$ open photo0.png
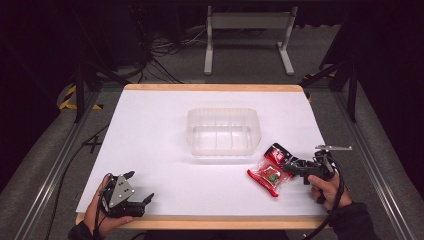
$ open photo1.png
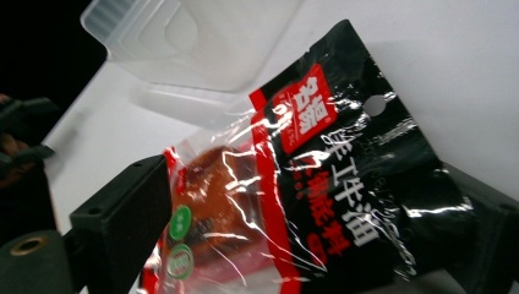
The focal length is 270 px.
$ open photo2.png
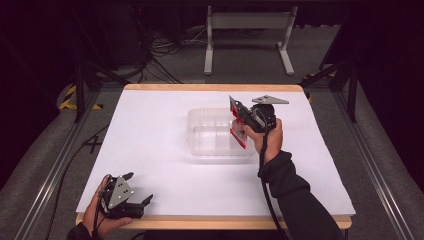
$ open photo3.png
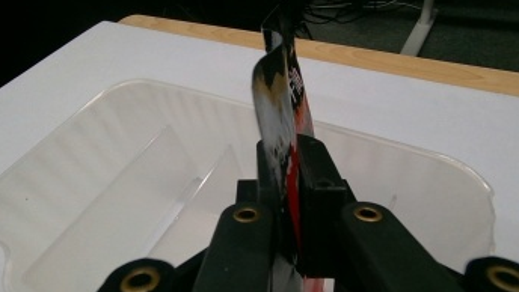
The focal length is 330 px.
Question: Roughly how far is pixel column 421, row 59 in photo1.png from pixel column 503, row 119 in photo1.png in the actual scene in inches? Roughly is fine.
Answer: around 2 inches

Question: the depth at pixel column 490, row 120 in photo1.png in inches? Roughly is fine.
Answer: around 4 inches

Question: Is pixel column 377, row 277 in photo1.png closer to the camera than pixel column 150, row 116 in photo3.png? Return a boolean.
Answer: true

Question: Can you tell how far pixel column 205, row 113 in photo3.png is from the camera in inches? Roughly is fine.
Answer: around 8 inches

